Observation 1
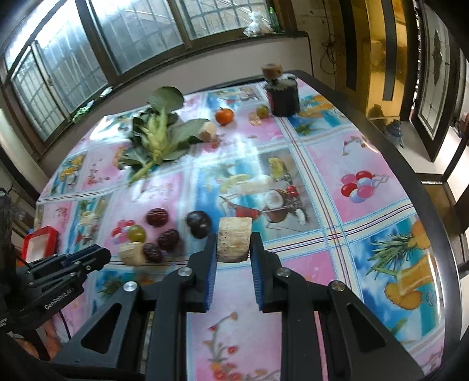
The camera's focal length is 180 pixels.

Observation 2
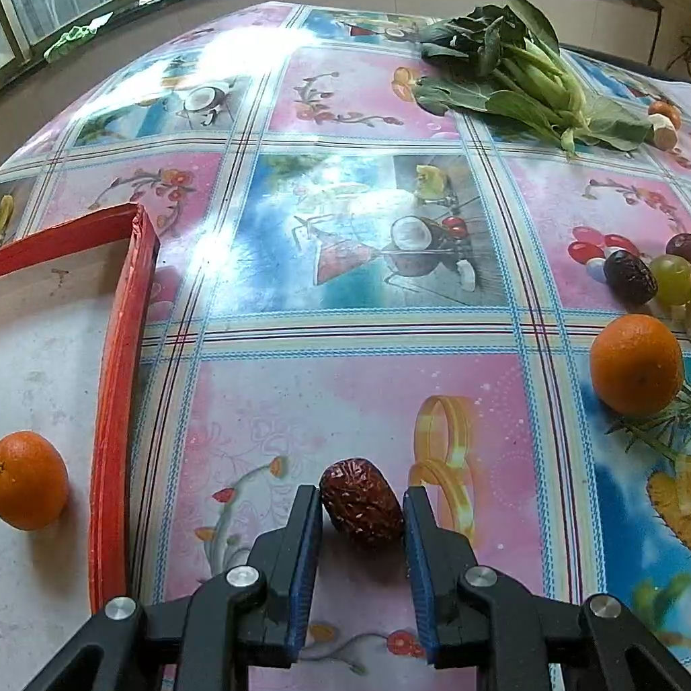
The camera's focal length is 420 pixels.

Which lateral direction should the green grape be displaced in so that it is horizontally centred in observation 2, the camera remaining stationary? Left
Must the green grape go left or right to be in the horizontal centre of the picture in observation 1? Right
